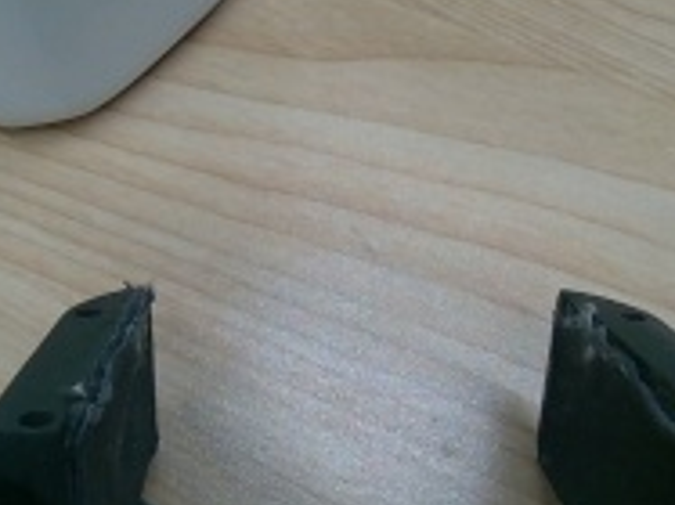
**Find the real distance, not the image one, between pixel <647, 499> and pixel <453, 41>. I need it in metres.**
0.101 m

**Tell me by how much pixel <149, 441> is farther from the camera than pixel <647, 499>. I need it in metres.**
0.028 m

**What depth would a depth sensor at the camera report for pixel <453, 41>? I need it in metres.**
0.153 m

